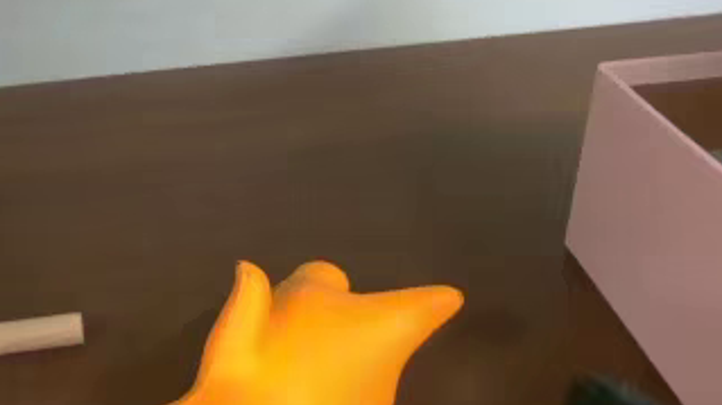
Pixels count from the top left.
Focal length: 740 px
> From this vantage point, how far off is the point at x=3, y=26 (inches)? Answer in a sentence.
The depth of the point at x=3, y=26 is 21.5 in.
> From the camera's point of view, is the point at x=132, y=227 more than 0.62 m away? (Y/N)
N.
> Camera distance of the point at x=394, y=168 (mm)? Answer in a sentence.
The z-distance from the camera to the point at x=394, y=168 is 470 mm.
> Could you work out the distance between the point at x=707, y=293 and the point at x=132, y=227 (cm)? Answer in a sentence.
Measured in 3D, the distance from the point at x=707, y=293 to the point at x=132, y=227 is 28.0 cm.
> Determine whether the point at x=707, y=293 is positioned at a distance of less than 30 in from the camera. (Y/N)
Y.
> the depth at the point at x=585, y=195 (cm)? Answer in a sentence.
The point at x=585, y=195 has a depth from the camera of 37.9 cm.
